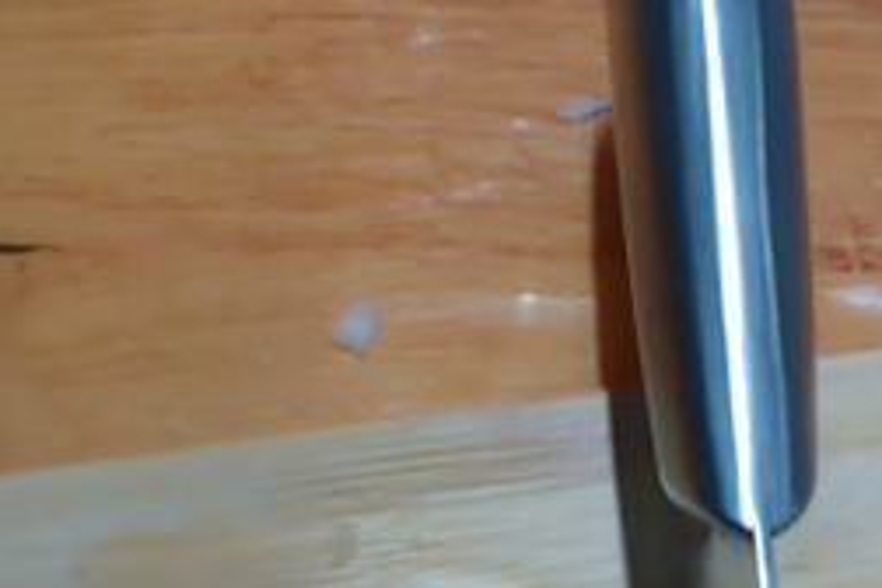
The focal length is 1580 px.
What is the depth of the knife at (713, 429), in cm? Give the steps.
Physical size ≈ 1.8 cm
Endpoints: (656, 433), (813, 423)
Size in the image = √((813 - 656)² + (433 - 423)²) = 157 px
Distance = focal length · physical size / size in the image = 1580 · 1.8 / 157 = 18.1 cm
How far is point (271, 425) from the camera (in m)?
0.294
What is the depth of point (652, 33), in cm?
18.0
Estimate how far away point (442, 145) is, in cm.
30.6
